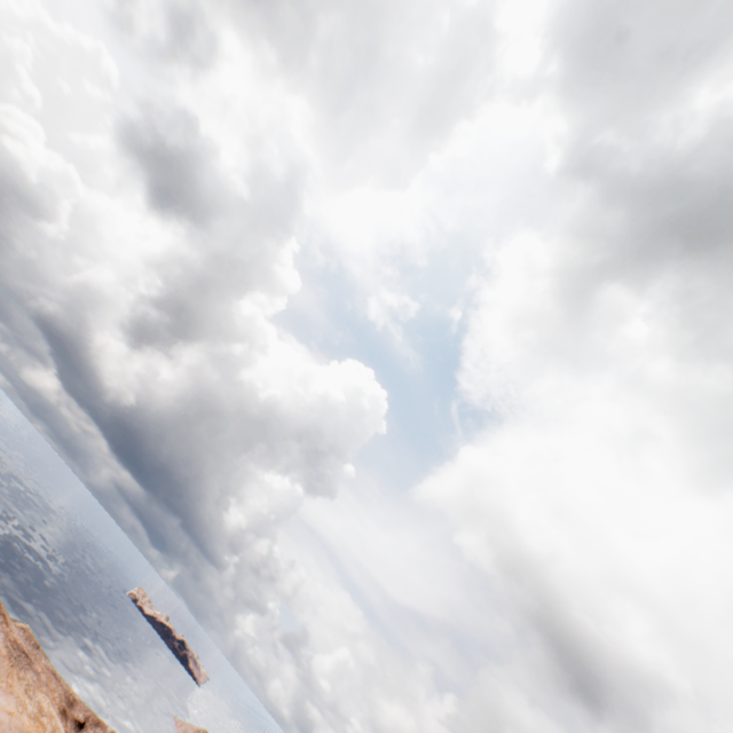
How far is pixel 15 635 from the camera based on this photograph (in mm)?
28391

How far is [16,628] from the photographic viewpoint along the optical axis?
30266mm

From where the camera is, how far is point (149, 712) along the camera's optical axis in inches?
3113

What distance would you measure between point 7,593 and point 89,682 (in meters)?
21.4

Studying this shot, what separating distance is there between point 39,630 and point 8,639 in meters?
52.5

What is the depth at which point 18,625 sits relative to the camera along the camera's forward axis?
31578 mm

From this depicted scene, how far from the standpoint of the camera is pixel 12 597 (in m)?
61.9

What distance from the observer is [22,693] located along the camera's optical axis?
2534 centimetres

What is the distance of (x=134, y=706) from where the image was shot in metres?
74.8

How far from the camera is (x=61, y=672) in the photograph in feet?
193

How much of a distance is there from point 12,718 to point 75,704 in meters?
17.1

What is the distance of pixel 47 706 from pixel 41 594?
2535 inches

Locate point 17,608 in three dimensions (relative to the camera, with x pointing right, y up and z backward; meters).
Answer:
(-57.84, -40.17, -60.78)

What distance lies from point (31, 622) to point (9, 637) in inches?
2027

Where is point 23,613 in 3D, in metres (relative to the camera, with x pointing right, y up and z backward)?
(-57.50, -41.37, -61.44)

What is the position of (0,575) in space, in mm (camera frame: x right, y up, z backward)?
(-63557, -36304, -63656)

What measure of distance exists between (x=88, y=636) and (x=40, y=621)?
2000cm

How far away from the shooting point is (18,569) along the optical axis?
7200 centimetres
